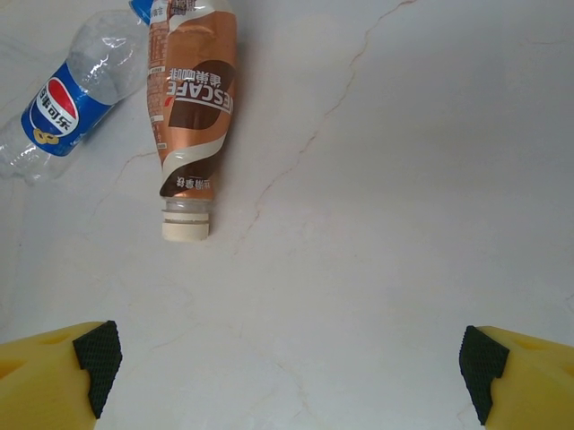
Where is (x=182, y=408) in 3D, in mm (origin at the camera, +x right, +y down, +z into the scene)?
(-74, 139, 250)

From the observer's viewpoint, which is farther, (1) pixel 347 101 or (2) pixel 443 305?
(1) pixel 347 101

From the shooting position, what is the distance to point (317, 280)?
0.213 meters

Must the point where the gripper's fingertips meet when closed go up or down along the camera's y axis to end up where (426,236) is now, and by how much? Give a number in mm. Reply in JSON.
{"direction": "up", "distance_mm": 22}

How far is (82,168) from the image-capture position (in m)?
0.359

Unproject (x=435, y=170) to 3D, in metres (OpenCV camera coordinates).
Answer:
(0.080, -0.024, 0.188)

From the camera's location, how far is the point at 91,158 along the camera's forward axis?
0.355m

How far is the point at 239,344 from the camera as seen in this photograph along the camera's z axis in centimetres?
23.4

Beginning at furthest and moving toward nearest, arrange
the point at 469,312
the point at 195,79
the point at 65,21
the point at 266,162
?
the point at 65,21 → the point at 266,162 → the point at 195,79 → the point at 469,312

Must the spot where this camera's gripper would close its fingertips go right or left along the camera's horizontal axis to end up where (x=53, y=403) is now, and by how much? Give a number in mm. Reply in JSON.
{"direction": "left", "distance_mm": 48}

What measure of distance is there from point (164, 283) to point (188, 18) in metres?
0.191

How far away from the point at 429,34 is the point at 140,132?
24.7 centimetres

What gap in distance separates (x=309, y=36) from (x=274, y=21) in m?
0.036

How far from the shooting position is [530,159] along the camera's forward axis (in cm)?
16.7

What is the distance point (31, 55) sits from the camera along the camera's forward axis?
1.507 feet

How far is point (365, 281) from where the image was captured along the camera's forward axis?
19.8 cm

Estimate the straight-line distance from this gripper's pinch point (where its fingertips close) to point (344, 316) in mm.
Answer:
115

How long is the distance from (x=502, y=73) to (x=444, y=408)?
0.170 meters

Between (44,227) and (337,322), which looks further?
(44,227)

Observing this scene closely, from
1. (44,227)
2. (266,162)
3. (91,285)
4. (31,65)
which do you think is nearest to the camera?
(266,162)

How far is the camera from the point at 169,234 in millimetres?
239

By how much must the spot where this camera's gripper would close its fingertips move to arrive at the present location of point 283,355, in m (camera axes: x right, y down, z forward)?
(-0.002, 0.053, 0.123)

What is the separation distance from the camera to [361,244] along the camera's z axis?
0.664 feet

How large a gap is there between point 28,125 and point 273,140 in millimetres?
238

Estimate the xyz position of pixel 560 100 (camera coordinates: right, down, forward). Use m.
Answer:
(0.130, -0.054, 0.165)

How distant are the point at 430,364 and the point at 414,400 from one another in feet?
0.068

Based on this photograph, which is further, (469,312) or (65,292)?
(65,292)
